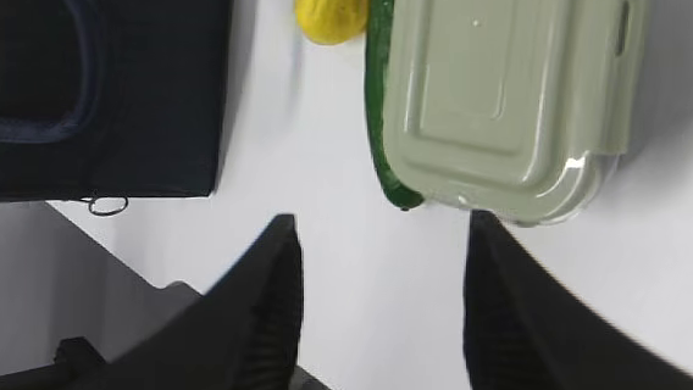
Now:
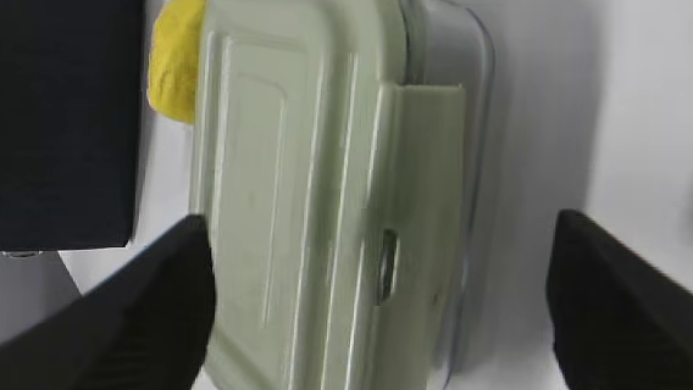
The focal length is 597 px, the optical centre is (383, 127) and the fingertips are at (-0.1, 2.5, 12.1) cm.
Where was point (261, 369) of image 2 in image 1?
[497, 146]
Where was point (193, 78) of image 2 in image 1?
out of view
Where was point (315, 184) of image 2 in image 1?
out of view
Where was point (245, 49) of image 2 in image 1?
out of view
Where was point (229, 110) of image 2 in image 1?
out of view
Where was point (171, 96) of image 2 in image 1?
[323, 11]
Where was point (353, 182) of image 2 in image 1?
out of view
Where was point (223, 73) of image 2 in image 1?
out of view
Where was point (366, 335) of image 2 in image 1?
[608, 79]
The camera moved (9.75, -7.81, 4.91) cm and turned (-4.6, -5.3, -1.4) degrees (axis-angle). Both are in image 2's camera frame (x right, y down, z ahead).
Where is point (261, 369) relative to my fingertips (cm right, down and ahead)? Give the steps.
In image 1: (497, 146)
Lens distortion: small
Without the rotation = (497, 146) rotated by (4.6, 5.3, 1.4) degrees = (556, 101)
Shift in x = 556 - 261 = 295 px
Pixels from centre = 556 - 383 = 173 px
Depth = (focal length · move right - pixels from centre · move ahead) / shift = (597 · 9.75 - 173 · 4.91) / 295 = (5820.75 - 849.43) / 295 = 4971.32 / 295 = 16.9 cm
Right of the camera = (x - centre x) · depth / focal length = (261 - 383) · 16.9 / 597 = -3.5 cm
Down from the camera = (y - centre y) · depth / focal length = (369 - 127) · 16.9 / 597 = 6.9 cm
Offset = (right, down, depth) - fingertips = (-3.5, 6.9, 16.9) - (-0.1, 2.5, 12.1) = (-3.4, 4.4, 4.8) cm
Is that point where the fingertips would close? no
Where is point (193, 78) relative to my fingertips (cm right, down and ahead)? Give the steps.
In image 1: out of view, so can't triangulate
Depth ≈ 27.6 cm
Right of the camera = (x - centre x) · depth / focal length = (193 - 383) · 27.6 / 597 = -8.8 cm
Down from the camera = (y - centre y) · depth / focal length = (78 - 127) · 27.6 / 597 = -2.3 cm
Offset = (right, down, depth) - fingertips = (-8.8, -2.3, 27.6) - (-0.1, 2.5, 12.1) = (-8.7, -4.8, 15.5) cm
Is that point where the fingertips would close? no
